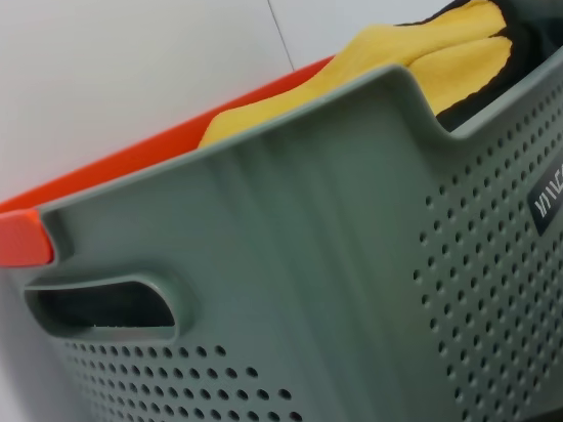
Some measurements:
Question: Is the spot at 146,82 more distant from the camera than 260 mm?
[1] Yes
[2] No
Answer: [1] Yes

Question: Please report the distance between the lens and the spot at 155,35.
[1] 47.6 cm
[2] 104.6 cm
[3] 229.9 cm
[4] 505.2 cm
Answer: [1] 47.6 cm

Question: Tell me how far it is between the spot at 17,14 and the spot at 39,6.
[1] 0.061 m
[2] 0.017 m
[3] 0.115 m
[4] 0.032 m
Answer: [2] 0.017 m

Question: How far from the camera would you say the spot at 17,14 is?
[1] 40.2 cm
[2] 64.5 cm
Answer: [1] 40.2 cm

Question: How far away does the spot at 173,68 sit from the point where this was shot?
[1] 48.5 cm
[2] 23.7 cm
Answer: [1] 48.5 cm

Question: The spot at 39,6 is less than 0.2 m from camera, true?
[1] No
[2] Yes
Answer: [1] No

